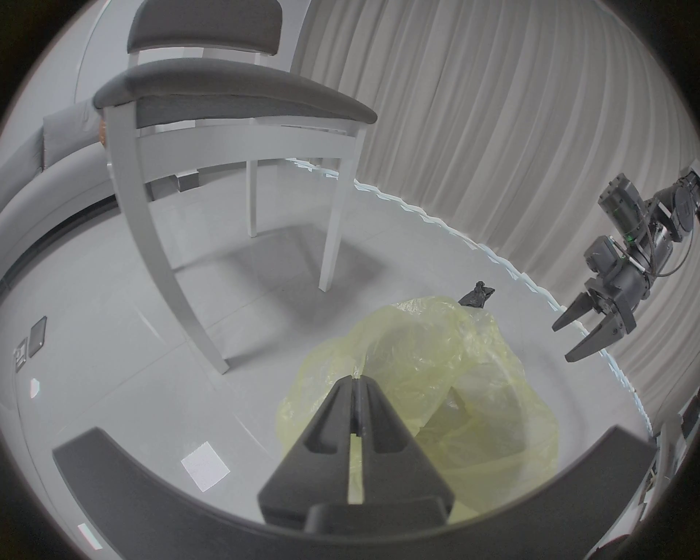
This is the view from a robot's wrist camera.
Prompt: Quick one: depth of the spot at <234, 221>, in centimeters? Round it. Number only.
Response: 70

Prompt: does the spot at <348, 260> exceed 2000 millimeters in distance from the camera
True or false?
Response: false

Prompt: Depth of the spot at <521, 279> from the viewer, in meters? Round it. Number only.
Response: 1.03

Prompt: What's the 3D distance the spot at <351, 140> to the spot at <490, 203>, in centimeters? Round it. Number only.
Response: 120

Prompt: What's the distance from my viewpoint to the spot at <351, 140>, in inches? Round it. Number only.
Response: 11

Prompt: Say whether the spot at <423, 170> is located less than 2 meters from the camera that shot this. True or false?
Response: true

